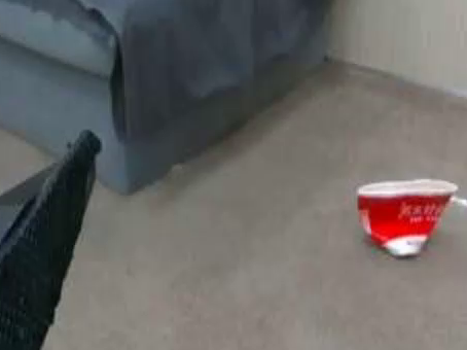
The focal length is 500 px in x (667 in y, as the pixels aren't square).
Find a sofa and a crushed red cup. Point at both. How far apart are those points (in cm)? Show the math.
Sofa: pixel (86, 6), depth ≈ 76.5 cm
Crushed red cup: pixel (403, 214), depth ≈ 77.7 cm
Gap in the image plane ≈ 54.2 cm
Depth gap = 77.7 − 76.5 = 1.2 cm
Straight-line distance = √(gap in the image plane² + depth gap²) = √(54.2² + 1.2²) = 54.2 cm
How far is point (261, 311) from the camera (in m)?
0.69
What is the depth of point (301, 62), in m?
1.30
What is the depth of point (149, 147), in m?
0.89
